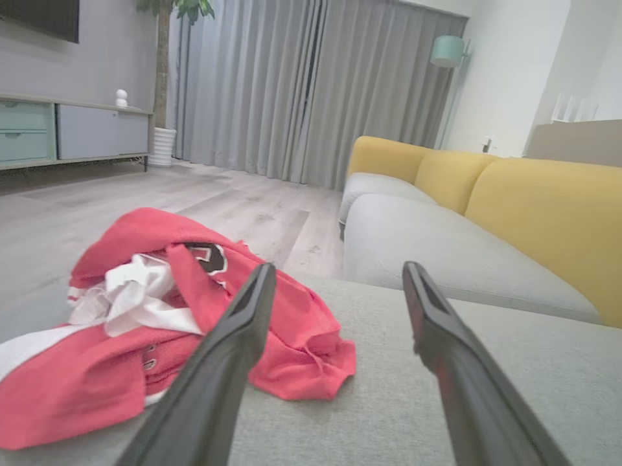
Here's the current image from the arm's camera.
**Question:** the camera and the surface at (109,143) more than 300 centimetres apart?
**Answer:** no

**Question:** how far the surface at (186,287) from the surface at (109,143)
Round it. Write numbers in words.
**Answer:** two hundred fifty-one centimetres

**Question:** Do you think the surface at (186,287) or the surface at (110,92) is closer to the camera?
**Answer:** the surface at (186,287)

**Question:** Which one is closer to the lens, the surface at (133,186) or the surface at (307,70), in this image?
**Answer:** the surface at (133,186)

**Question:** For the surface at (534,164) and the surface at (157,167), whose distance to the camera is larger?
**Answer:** the surface at (157,167)

